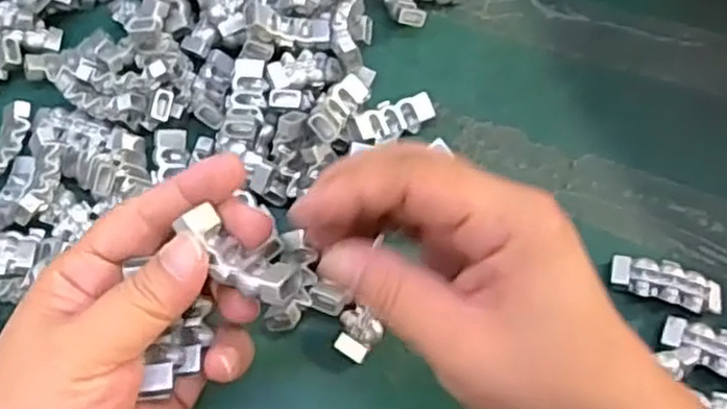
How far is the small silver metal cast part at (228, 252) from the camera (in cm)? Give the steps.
Edge pixels: (174, 223), (297, 285)
Physical span ≈ 4.7 cm
Span in pixels = √((297 - 174)² + (285 - 223)²) = 138 px
Focal length ≈ 720 px
Distance from the camera = focal length · physical span / span in pixels = 720 · 4.7 / 138 = 24.5 cm
